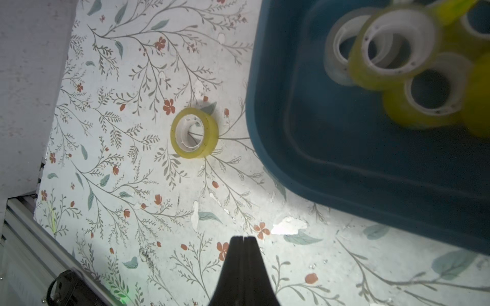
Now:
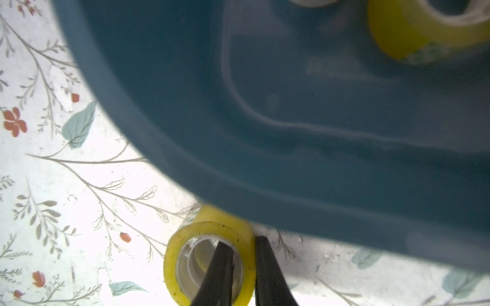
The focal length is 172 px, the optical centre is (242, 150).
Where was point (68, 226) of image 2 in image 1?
[183, 171]
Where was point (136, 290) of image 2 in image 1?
[214, 219]
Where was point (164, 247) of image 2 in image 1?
[237, 195]
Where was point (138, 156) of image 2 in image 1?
[234, 137]
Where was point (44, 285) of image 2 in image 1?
[160, 204]
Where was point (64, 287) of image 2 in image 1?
[171, 207]
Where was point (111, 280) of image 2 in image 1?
[200, 209]
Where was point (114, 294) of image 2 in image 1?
[200, 218]
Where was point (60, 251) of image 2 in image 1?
[175, 185]
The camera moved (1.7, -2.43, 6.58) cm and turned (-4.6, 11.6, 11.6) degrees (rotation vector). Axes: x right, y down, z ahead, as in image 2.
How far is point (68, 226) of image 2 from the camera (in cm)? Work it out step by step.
In image 1: (183, 171)
Lens distortion: small
Without the rotation = (183, 171) rotated by (4.6, -11.6, -11.6) degrees = (146, 175)
Shift in x = 146 - 68 = 78 px
Pixels from centre = 146 - 242 = -96 px
Depth = (focal length * move right - pixels from centre * move ahead) / shift = (172 * 1.7 - (-96) * 6.58) / 78 = (292.4 - (-631.68)) / 78 = 924.08 / 78 = 11.8 cm
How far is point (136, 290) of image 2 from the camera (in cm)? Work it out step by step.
In image 1: (214, 219)
Lens distortion: small, but non-square pixels can throw off triangulation
Depth: about 11.5 cm
